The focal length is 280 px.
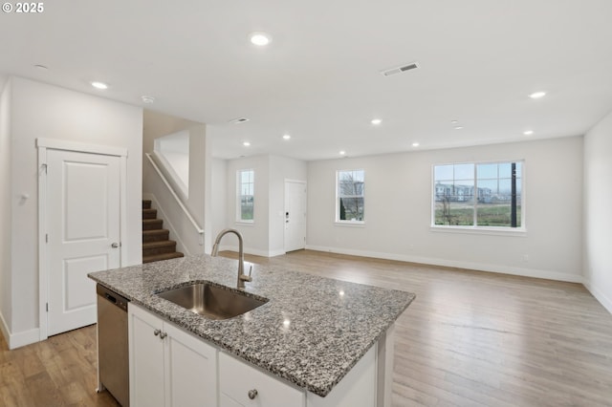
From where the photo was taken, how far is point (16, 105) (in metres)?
2.76

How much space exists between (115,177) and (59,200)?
584 millimetres

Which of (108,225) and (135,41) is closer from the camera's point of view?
(135,41)

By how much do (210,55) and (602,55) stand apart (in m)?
3.21

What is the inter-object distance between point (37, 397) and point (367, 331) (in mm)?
2562

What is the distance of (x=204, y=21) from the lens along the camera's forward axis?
6.23ft

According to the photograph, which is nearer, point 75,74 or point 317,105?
point 75,74

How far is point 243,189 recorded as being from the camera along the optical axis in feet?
26.5

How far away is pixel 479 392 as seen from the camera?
7.12 ft

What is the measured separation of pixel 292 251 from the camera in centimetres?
798

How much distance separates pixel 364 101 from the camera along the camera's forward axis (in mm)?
3436

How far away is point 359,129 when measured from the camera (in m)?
4.77

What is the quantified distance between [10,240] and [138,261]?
3.99 ft

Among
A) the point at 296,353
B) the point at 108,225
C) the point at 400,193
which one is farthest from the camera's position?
the point at 400,193

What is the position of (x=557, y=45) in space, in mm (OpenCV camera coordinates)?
(1911, -1200, 2145)

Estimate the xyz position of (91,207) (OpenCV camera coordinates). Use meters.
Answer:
(-2.45, 0.05, 3.23)

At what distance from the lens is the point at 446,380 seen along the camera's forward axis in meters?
2.31

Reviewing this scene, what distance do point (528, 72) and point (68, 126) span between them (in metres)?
4.67

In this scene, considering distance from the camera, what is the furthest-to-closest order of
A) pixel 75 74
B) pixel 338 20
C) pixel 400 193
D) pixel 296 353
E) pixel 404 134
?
1. pixel 400 193
2. pixel 404 134
3. pixel 75 74
4. pixel 338 20
5. pixel 296 353

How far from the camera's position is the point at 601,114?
12.5 feet

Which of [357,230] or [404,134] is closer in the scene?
[404,134]

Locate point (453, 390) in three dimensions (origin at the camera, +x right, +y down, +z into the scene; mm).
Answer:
(1146, 1450, 2193)

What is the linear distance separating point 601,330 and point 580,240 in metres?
2.49
